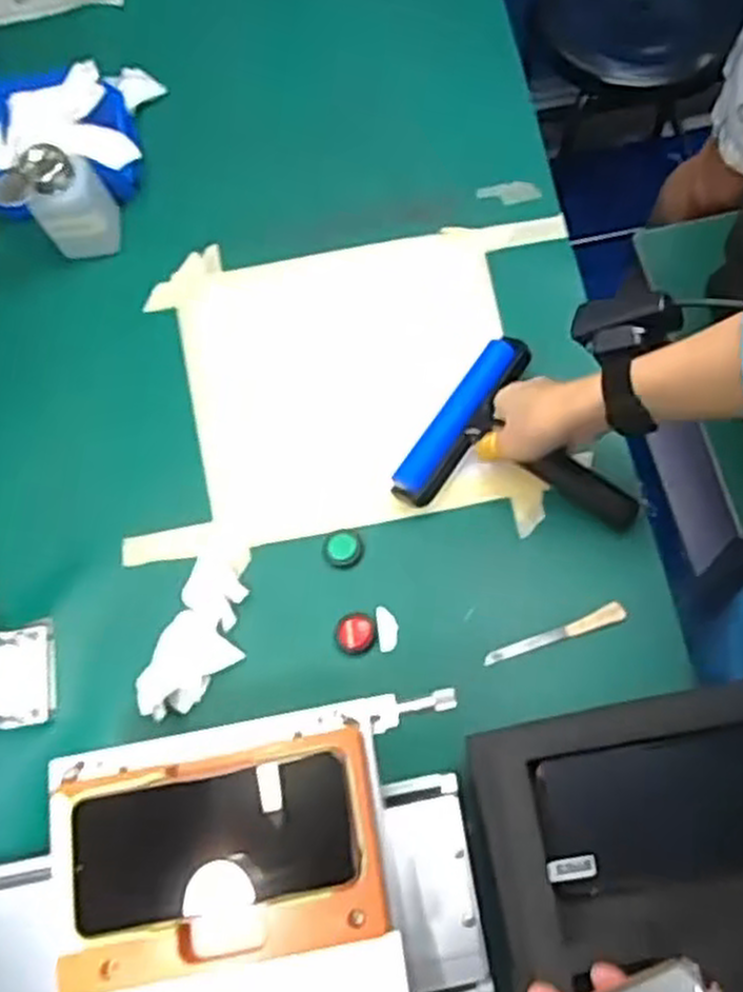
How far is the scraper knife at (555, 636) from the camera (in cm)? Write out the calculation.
Edge pixels: (484, 657), (625, 608)
Physical size across the line of sight ≈ 11.6 cm
Size in pixels = √((625 − 484)² + (657 − 608)²) = 149 px
Focal length ≈ 830 px
Depth = focal length × physical size ÷ size in pixels = 830 × 11.6 ÷ 149 = 64.6 cm
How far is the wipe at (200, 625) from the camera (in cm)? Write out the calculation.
Edge pixels: (245, 541), (157, 721)
Physical size across the line of sight ≈ 15.5 cm
Size in pixels = √((245 − 157)² + (721 − 541)²) = 200 px
Depth = focal length × physical size ÷ size in pixels = 830 × 15.5 ÷ 200 = 64.3 cm
